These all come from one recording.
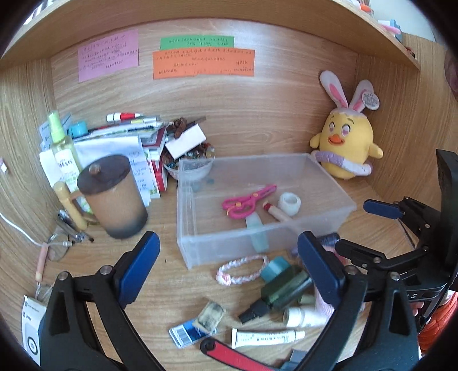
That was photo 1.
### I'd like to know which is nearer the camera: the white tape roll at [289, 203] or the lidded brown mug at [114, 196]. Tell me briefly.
the lidded brown mug

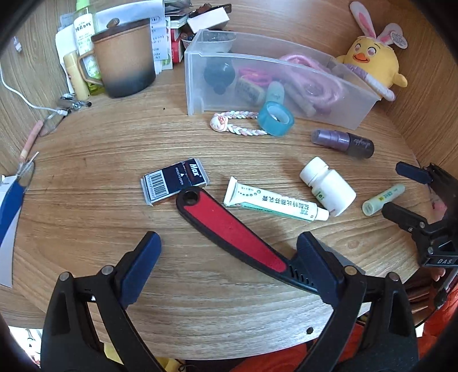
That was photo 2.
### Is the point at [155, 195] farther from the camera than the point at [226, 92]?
no

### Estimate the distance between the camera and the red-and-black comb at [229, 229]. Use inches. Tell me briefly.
4.4 inches.

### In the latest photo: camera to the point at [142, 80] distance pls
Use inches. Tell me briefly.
Roughly 8.0 inches from the viewpoint.

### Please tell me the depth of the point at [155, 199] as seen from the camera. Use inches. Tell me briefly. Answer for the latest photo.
It's about 4.9 inches away.

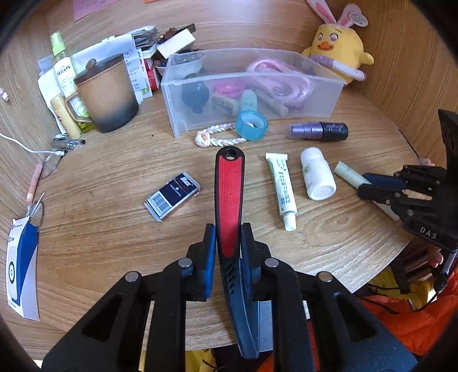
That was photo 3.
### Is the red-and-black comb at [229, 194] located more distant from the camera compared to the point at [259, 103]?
no

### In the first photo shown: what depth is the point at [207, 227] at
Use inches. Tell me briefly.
Estimated at 11.0 inches.

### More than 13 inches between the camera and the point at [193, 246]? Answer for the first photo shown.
no

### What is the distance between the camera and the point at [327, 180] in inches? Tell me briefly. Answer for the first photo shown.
Close to 11.1 inches.

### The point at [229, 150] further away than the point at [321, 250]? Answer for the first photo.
yes

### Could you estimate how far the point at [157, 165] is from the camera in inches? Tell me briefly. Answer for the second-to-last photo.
It's about 5.9 inches away.

